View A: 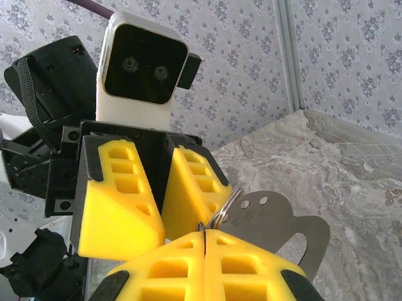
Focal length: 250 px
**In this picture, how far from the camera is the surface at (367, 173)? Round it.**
19 inches.

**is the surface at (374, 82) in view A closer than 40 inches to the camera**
Yes.

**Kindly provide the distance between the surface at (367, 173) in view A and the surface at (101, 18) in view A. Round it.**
27 inches.

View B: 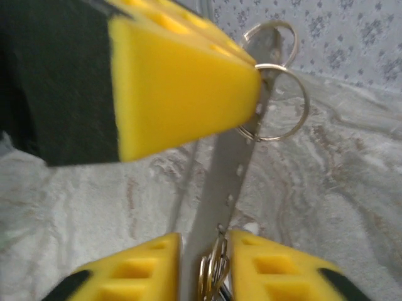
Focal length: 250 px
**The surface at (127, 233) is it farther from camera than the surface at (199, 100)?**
Yes.

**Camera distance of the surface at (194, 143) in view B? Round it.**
19 inches.

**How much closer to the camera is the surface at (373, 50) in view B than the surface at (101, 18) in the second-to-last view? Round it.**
3 inches.

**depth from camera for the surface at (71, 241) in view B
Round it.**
14 inches.

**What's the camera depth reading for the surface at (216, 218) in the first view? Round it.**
4 inches.

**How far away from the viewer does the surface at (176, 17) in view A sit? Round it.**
25 inches.

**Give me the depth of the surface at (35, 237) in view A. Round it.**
16 inches.

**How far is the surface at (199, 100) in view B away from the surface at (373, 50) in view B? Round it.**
24 inches.

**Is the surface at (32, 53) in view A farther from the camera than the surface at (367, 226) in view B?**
No.

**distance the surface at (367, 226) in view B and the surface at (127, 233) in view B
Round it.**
12 inches.

